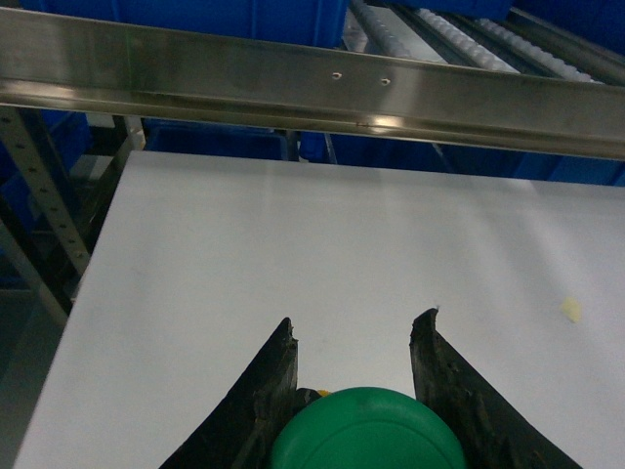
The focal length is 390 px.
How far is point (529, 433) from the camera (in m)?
0.064
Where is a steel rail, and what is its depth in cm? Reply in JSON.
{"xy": [313, 94], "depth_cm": 45.0}
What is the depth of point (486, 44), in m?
0.777
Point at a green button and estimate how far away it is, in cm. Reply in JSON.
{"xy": [366, 430], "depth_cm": 6.7}
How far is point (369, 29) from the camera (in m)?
0.700
